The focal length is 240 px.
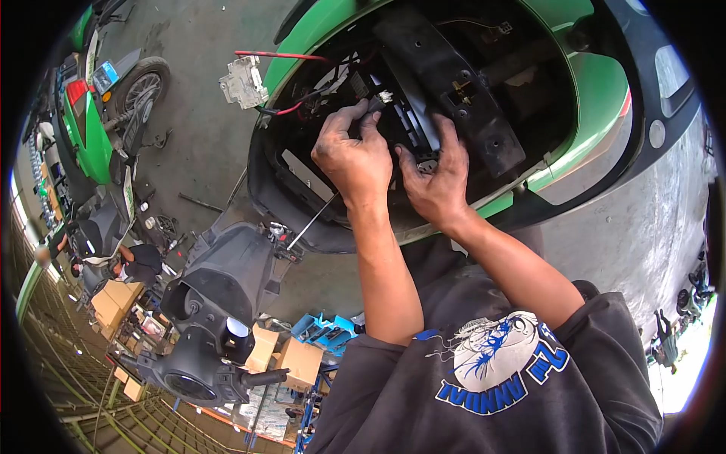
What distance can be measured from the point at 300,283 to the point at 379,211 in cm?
162.9

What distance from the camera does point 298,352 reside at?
7.047 ft

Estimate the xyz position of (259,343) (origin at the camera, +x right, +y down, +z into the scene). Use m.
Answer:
(-1.048, 1.068, 1.941)

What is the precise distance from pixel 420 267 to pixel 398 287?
0.246 metres

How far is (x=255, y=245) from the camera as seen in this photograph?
2.994 ft

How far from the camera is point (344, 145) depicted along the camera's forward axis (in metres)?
0.227

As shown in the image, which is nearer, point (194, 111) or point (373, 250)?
point (373, 250)

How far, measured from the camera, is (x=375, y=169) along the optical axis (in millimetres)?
243

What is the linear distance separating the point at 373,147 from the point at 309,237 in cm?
39.3

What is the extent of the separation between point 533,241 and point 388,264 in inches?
13.51

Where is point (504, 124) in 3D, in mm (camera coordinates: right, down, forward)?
(154, -122, 207)

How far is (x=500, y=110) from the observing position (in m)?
0.199

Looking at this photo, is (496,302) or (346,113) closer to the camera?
(346,113)

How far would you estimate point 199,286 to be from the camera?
641 mm

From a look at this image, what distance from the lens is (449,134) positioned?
0.746ft

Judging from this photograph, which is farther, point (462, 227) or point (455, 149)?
point (462, 227)

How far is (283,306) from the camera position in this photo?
6.360ft

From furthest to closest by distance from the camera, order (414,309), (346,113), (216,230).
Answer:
1. (216,230)
2. (414,309)
3. (346,113)

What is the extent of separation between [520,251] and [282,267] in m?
0.997

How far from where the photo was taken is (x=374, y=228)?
265mm

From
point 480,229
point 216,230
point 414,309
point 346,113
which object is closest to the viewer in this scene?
point 346,113

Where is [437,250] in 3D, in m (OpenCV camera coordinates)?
(0.171, 0.039, 0.549)

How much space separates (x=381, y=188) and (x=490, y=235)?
0.143 metres
